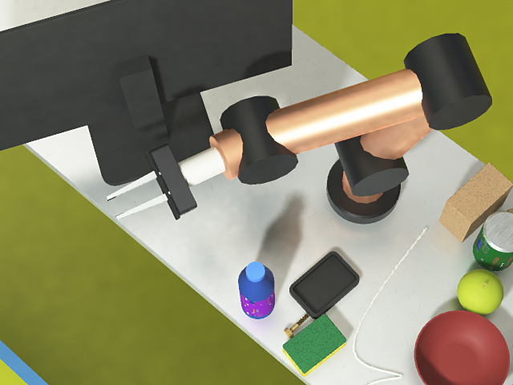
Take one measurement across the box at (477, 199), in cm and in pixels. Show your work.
Real size ≈ 13.5 cm
Endpoints: (447, 228), (503, 175)
Size in pixels = √((503 − 447)² + (228 − 175)²) = 77 px
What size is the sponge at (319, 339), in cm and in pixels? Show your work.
Real size ≈ 9.5 cm
Endpoints: (292, 362), (336, 327)
Size in pixels = √((336 − 292)² + (362 − 327)²) = 56 px
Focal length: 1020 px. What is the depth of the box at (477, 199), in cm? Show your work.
Depth = focal length × real size ÷ size in pixels = 1020 × 13.5 ÷ 77 = 178.8 cm
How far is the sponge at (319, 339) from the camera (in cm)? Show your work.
Depth = focal length × real size ÷ size in pixels = 1020 × 9.5 ÷ 56 = 173.0 cm
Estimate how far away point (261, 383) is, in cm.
243.5
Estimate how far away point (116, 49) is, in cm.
159.5
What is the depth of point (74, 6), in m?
2.006
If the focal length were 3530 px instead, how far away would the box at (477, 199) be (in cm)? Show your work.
Depth = focal length × real size ÷ size in pixels = 3530 × 13.5 ÷ 77 = 618.9 cm
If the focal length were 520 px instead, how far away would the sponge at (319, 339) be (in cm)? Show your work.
Depth = focal length × real size ÷ size in pixels = 520 × 9.5 ÷ 56 = 88.2 cm
